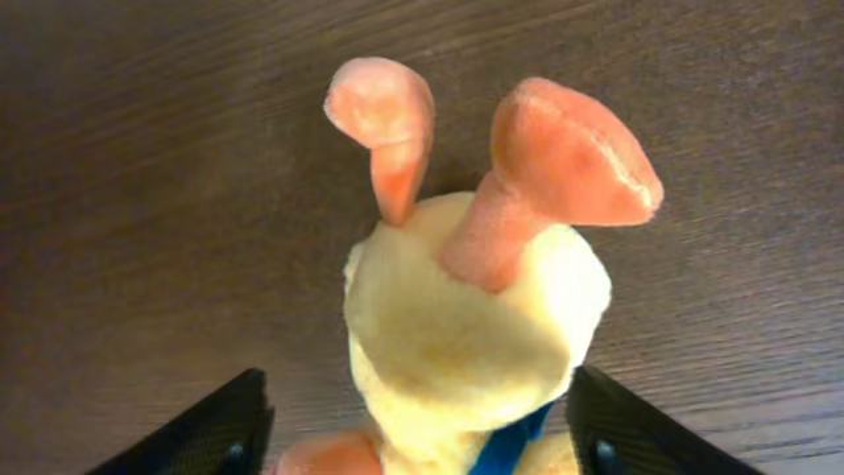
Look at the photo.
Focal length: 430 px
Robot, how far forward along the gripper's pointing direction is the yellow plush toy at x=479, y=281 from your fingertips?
0.4 inches
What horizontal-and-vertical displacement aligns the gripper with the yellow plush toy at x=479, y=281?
0.5 inches right, 0.9 inches up
